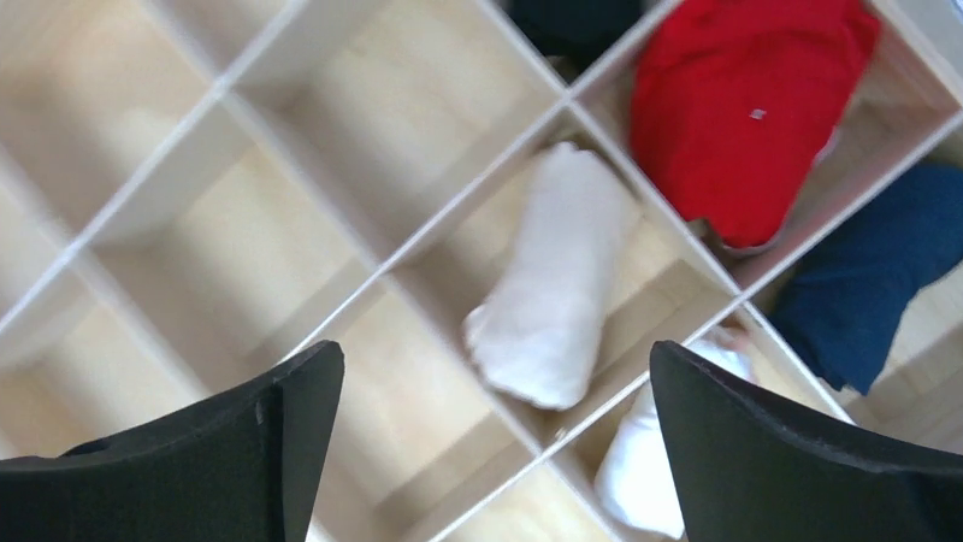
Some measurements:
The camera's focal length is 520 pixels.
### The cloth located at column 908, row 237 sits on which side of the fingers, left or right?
right

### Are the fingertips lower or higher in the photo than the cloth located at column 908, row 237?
lower

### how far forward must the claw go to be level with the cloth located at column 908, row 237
about 7 centimetres

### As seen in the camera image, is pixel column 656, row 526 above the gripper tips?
no

